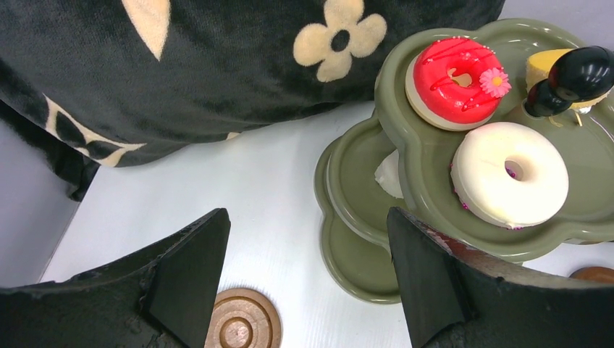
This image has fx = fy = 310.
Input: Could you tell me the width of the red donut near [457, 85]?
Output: About 63 mm, judging by the image.
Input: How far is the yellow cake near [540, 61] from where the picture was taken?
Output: I'd say 225 mm.
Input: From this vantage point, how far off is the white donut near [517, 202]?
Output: Roughly 182 mm.
